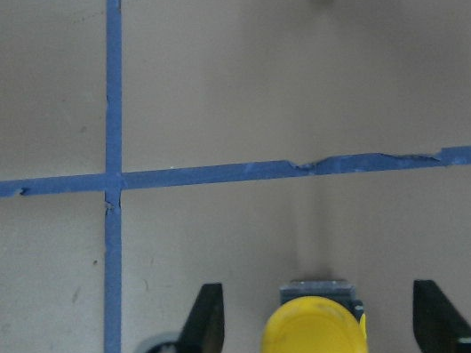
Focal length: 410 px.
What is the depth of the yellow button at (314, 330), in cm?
14.4
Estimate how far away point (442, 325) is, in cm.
12.1
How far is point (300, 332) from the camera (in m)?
0.141
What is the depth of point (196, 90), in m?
0.243
